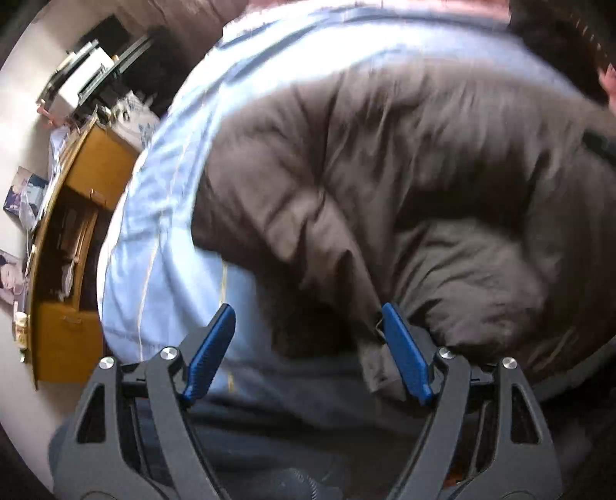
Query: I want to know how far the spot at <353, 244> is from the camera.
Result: 12.1 cm
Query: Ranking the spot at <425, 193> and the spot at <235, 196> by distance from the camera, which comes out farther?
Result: the spot at <235, 196>
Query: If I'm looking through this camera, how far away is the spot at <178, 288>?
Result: 24.8 cm
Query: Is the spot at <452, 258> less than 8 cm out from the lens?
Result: nope
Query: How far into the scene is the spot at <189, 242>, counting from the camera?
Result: 26.7 cm
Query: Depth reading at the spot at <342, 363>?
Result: 17.9 cm
